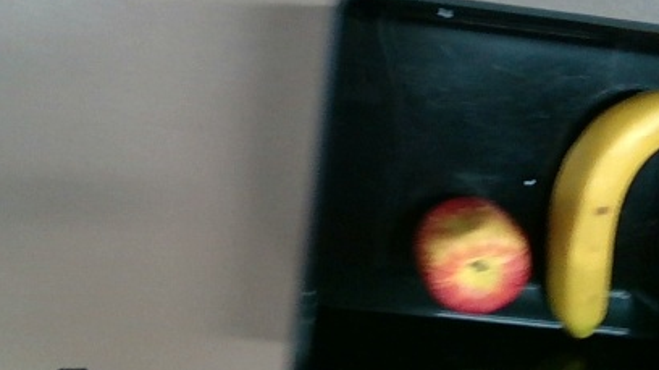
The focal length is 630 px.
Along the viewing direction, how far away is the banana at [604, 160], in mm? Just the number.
412
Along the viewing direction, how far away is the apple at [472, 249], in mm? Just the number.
392
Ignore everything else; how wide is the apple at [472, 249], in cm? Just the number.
7.2
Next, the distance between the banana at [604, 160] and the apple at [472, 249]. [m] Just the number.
0.110
